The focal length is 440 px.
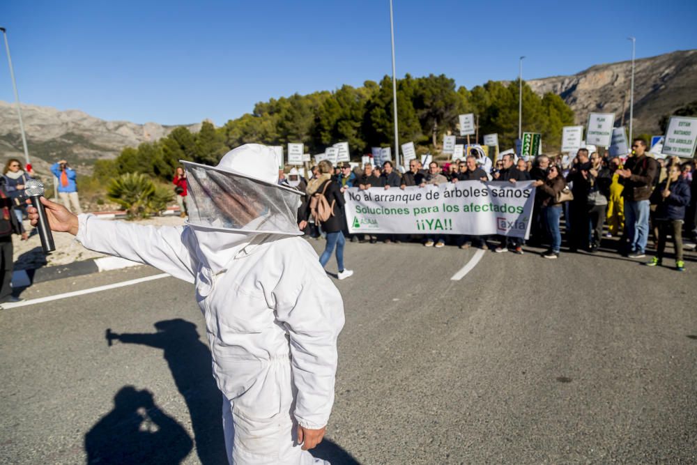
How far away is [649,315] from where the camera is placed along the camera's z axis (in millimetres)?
5164

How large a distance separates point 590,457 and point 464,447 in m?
0.75

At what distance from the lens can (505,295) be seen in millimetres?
6102

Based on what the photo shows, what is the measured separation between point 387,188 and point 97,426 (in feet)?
27.8

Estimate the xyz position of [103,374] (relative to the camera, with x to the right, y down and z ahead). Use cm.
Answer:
(-222, 128, 401)

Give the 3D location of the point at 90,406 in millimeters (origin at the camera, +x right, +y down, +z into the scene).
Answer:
(-2035, 1371, 3498)

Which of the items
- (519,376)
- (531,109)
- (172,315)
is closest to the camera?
(519,376)

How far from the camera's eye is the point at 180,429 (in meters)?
3.14

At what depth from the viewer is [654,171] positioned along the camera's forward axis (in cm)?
782

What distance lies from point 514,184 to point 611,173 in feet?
7.10

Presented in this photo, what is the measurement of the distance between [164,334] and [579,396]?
13.5 feet

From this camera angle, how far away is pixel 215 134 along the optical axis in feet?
220

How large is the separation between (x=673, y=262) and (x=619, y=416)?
5.94 meters

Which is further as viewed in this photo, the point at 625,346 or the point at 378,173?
the point at 378,173

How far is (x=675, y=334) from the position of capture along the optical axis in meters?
4.57

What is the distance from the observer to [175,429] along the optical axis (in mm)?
3139

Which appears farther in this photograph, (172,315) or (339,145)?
(339,145)

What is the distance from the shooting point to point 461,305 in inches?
224

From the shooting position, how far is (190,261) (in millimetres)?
2240

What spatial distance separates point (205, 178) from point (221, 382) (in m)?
0.89

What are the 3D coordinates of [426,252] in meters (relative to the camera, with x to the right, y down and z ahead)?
(1.66, 0.43, 9.39)

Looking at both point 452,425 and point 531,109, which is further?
point 531,109

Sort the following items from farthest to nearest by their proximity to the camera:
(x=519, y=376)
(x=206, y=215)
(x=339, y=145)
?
(x=339, y=145)
(x=519, y=376)
(x=206, y=215)
